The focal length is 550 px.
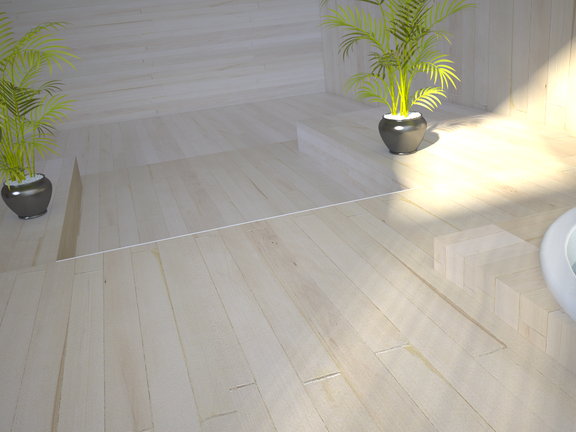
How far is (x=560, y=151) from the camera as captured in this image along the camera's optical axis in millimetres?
3253

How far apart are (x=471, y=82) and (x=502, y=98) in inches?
15.8

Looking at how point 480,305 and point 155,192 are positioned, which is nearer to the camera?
point 480,305

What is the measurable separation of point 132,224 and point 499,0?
308cm

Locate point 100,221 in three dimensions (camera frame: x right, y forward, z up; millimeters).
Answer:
(-1228, 3609, -38)

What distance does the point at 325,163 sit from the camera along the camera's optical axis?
4.26 m

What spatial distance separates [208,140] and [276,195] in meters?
1.98

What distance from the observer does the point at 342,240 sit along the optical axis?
7.77ft

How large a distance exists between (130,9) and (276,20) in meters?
1.86

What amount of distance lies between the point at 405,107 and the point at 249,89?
13.9 feet

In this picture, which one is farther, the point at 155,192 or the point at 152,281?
the point at 155,192

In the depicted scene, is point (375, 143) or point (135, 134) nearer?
point (375, 143)

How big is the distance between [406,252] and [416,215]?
389mm

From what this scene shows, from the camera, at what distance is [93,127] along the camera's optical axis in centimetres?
679

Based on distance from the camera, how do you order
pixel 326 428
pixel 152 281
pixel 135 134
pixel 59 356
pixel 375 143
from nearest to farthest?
1. pixel 326 428
2. pixel 59 356
3. pixel 152 281
4. pixel 375 143
5. pixel 135 134

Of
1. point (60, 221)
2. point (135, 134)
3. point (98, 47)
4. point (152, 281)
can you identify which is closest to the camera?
point (152, 281)

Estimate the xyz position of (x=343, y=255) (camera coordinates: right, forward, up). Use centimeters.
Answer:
(22, 224, -16)

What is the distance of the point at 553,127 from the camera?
12.5 ft

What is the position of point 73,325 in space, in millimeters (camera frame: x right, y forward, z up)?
(-739, 1918, -377)

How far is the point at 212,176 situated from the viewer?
4.34 m

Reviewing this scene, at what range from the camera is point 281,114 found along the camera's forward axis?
253 inches

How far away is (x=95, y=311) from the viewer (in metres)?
2.00

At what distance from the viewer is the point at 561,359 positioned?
4.96 feet
